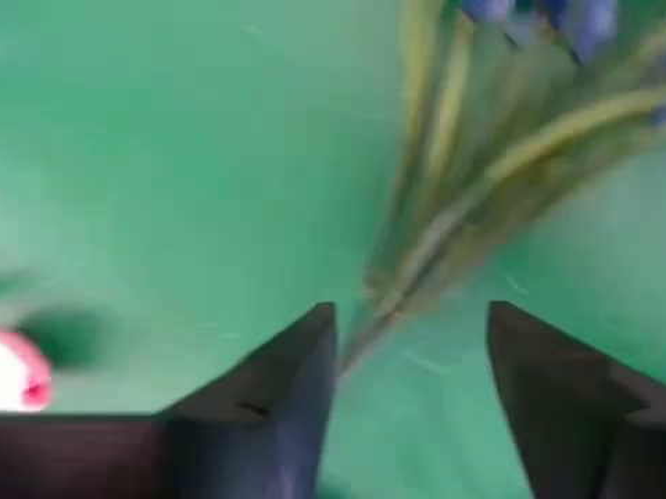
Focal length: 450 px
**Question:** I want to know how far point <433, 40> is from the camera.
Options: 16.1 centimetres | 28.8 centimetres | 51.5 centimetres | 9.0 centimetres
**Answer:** 16.1 centimetres

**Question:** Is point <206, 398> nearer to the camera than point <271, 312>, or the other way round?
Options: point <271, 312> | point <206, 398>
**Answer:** point <206, 398>

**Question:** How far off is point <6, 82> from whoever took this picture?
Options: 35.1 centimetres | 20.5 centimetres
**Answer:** 20.5 centimetres

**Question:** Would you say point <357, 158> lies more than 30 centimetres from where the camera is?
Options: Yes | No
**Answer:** No

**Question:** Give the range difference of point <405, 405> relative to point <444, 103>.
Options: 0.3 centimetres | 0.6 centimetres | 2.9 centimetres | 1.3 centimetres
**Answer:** 2.9 centimetres

